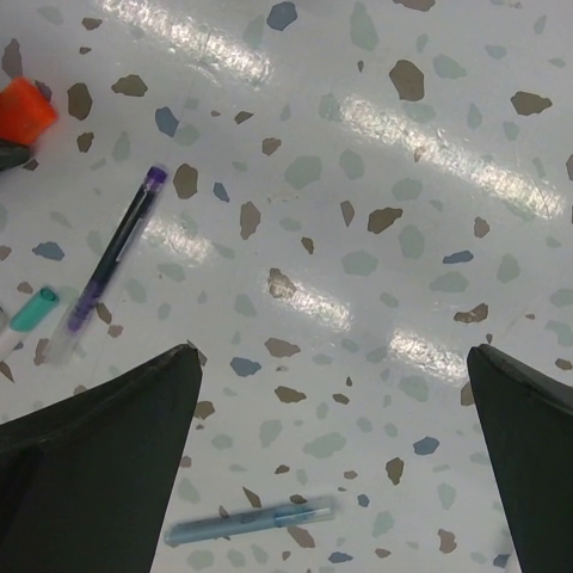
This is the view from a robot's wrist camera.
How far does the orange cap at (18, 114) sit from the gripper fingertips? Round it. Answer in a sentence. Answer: Measured from the fingertips, the orange cap at (18, 114) is 22cm away.
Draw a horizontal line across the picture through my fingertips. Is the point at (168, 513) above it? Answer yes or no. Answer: No.
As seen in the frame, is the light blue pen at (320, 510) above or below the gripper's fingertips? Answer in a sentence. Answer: In the frame, the light blue pen at (320, 510) is below the gripper's fingertips.
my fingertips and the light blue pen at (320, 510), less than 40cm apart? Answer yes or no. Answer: yes
